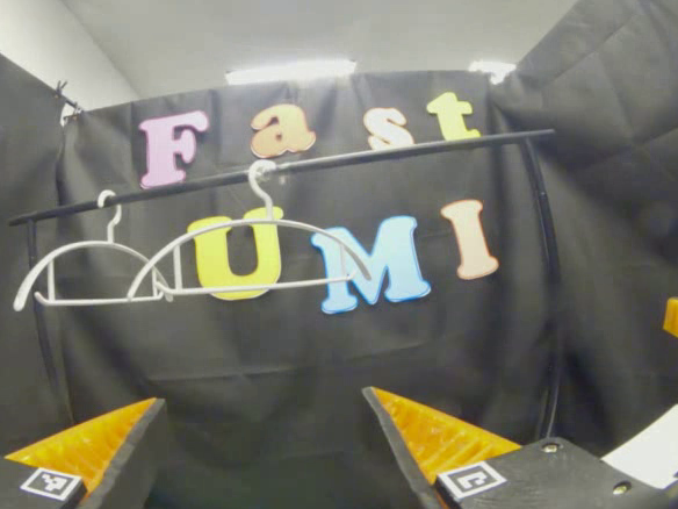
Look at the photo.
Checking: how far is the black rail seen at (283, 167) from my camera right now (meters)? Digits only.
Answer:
0.520
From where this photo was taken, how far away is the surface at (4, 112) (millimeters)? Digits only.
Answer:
808
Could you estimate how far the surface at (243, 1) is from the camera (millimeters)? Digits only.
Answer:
1954
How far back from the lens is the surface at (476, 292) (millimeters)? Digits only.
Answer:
1117
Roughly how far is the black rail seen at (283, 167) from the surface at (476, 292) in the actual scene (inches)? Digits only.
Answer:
33.0
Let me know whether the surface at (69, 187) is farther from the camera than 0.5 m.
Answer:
Yes
